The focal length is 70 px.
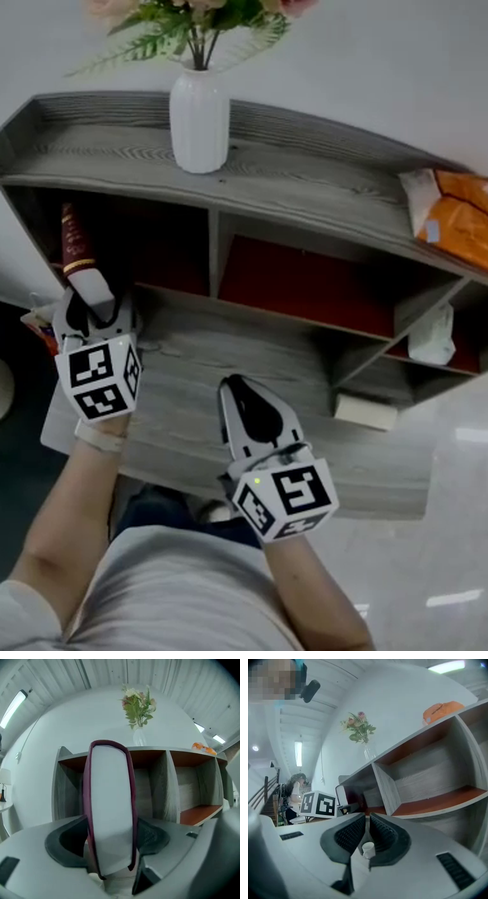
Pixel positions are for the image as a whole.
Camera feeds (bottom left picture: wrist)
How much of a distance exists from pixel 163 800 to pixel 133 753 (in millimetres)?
158

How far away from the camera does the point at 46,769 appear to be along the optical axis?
30.0 centimetres

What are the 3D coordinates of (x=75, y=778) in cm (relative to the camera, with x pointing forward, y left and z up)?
(25.1, 17.8, 0.1)

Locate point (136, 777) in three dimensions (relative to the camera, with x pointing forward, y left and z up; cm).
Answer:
(28.3, -6.7, 0.7)

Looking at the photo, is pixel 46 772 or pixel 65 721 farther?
pixel 65 721

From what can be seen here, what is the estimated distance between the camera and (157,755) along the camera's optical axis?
186mm

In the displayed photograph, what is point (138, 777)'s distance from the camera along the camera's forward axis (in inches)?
11.12

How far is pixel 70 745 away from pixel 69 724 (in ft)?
0.813

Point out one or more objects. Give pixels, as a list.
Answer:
- maroon-covered book (109,813)

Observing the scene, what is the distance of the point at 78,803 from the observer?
0.824 ft

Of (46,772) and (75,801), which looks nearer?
(75,801)

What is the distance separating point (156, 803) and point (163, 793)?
6.0 centimetres

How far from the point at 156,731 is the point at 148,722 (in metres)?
0.082

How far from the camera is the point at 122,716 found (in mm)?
377

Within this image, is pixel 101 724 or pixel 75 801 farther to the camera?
pixel 101 724

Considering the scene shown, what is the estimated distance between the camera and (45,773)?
0.972 feet

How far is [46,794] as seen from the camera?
270 millimetres

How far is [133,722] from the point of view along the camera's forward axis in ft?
0.800
